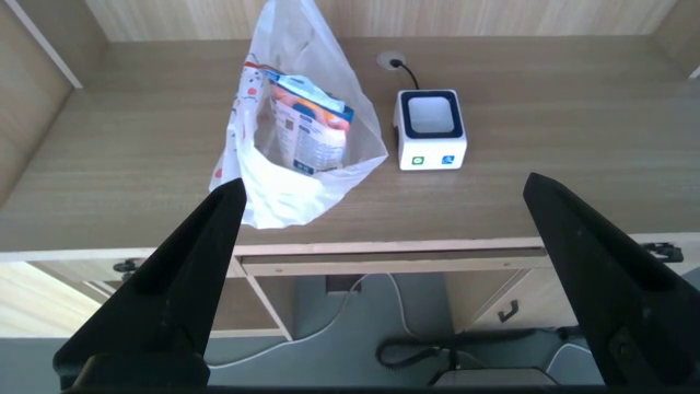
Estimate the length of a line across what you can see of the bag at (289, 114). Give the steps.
Actual size ≈ 20.3 cm
Edges: (235, 99), (382, 142)
Size in pixels = √((382 - 235)² + (142 - 99)²) = 153 px
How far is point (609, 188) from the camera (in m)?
0.545
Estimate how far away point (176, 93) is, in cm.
65.4
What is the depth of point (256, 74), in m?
0.456
